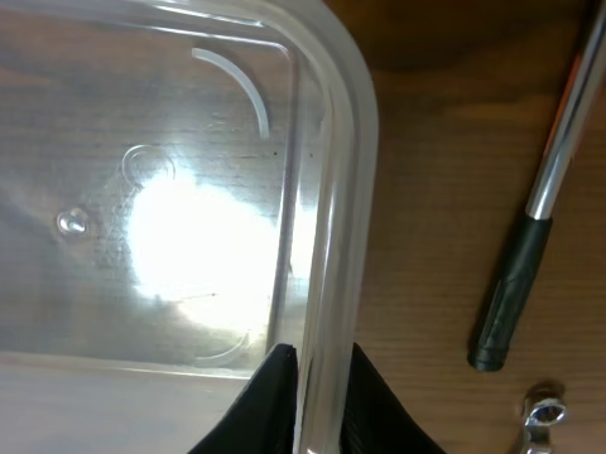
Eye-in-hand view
Input: If this photo were printed as a transparency, would the screwdriver at <519, 264> appear on the left or right when viewed face-down? Format: JSON
Output: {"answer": "left"}
Input: If the container at <143, 133> were shoved to the right across the picture, would it head toward the middle or the edge? Format: JSON
Output: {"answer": "the middle"}
